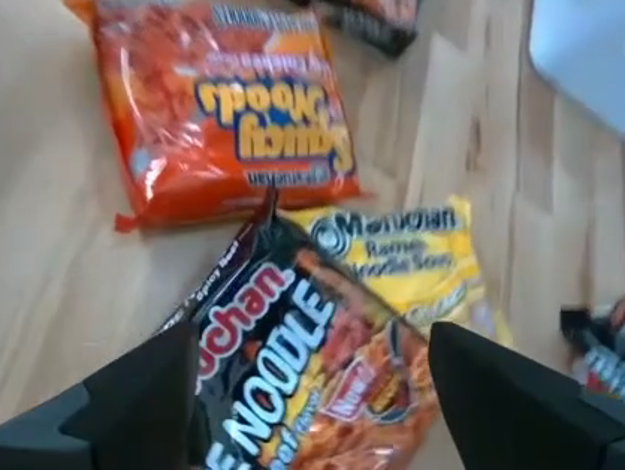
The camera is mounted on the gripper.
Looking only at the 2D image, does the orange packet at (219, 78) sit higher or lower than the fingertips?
higher

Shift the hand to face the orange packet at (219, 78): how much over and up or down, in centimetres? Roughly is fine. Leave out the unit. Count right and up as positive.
[-4, 6]

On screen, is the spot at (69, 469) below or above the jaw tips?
below

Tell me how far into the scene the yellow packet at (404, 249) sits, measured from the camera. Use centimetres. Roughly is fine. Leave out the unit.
25

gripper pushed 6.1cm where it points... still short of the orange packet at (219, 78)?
yes

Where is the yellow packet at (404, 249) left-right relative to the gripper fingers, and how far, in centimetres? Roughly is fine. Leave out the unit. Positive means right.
6

